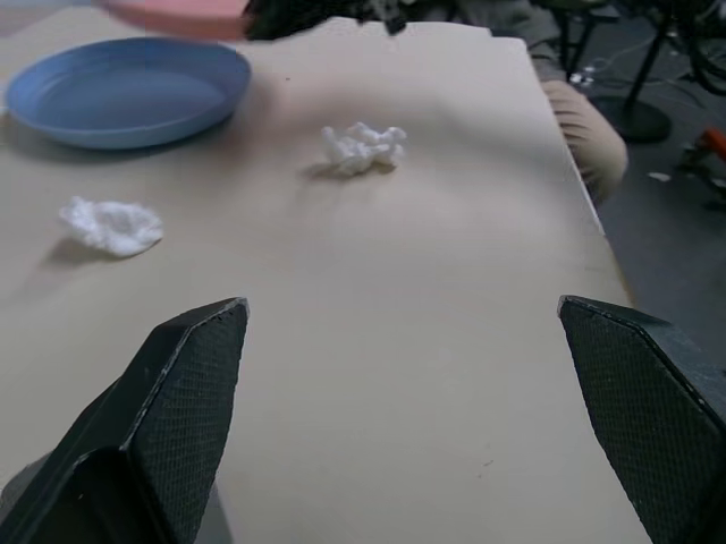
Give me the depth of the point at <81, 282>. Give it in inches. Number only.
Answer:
9.7
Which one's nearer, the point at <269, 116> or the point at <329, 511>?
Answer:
point at <329, 511>
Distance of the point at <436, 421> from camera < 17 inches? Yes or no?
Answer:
yes
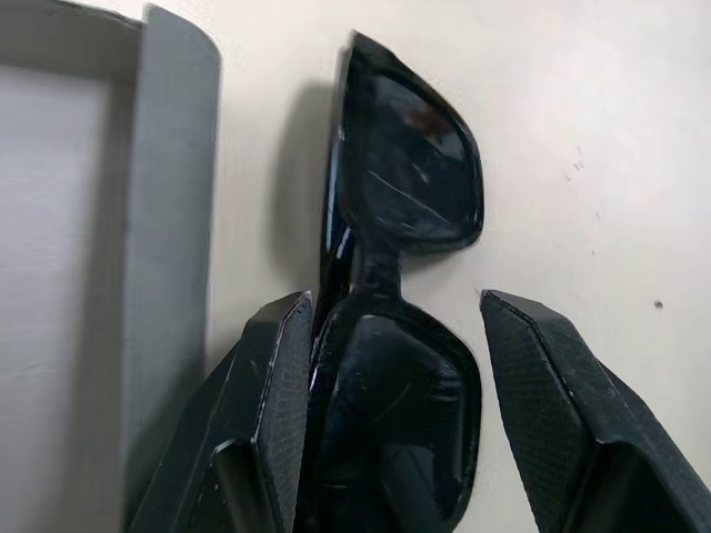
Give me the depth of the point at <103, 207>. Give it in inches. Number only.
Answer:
4.4
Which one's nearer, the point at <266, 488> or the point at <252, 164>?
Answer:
point at <266, 488>
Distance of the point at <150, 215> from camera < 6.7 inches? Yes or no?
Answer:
yes
